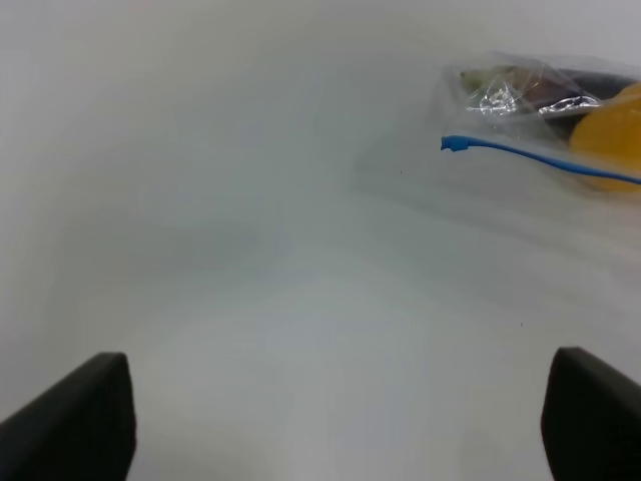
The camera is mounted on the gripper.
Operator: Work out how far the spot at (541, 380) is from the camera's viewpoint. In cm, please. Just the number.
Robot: 32.7
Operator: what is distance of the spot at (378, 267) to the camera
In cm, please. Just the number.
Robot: 36.4
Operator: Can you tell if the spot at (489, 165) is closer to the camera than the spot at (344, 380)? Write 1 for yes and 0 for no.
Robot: 0
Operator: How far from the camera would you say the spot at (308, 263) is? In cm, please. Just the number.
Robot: 36.5
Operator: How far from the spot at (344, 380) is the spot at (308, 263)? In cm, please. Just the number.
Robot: 7.6
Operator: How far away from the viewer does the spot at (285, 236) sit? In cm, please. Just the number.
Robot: 37.5
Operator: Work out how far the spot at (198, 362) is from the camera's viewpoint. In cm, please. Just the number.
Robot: 32.6
